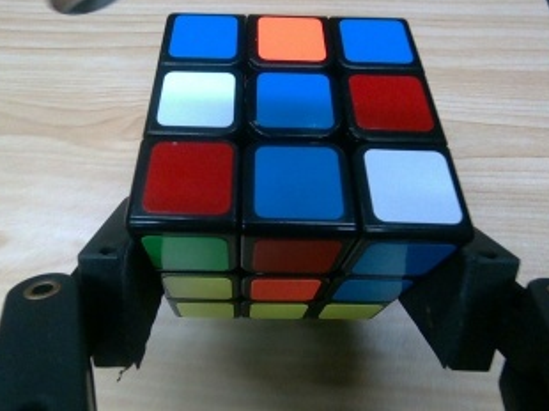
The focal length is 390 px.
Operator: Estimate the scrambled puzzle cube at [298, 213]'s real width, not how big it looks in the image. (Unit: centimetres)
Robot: 5.4 cm
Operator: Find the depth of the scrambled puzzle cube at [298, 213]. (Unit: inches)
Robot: 2.4 in
